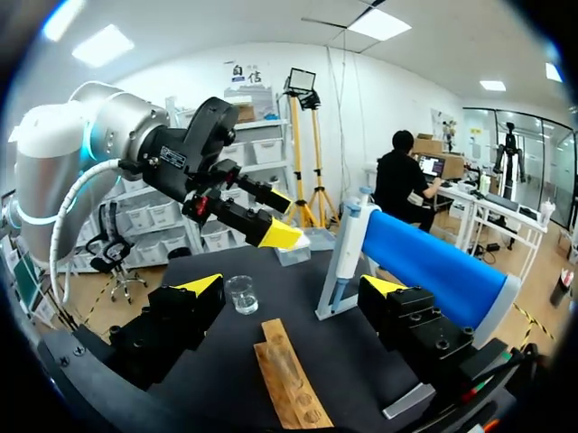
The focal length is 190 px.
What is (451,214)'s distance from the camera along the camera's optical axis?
232.5cm

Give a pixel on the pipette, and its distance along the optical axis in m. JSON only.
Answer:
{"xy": [348, 248], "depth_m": 0.271}

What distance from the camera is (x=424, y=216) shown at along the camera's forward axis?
143.6 cm

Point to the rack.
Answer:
(304, 400)

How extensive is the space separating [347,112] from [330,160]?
770 mm

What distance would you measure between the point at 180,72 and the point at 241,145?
1.456 metres

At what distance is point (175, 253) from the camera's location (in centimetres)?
167.6

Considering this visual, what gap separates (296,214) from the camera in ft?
6.578

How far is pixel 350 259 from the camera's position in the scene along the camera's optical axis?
0.901ft

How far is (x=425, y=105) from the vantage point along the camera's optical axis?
9.044ft

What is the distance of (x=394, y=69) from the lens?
235.7 centimetres

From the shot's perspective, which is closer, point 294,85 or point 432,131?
point 294,85

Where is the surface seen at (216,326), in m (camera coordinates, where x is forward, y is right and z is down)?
(0.371, -0.184, 0.277)

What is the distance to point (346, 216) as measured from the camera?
318 millimetres

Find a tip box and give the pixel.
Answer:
[298,248]

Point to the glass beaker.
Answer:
(241, 294)

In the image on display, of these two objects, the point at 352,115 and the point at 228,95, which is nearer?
the point at 228,95

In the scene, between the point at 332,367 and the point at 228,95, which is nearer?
the point at 332,367

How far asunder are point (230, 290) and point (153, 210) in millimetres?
1670

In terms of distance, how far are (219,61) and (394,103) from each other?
2.791 meters

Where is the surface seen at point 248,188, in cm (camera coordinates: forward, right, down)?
(25.2, -5.9, -3.0)
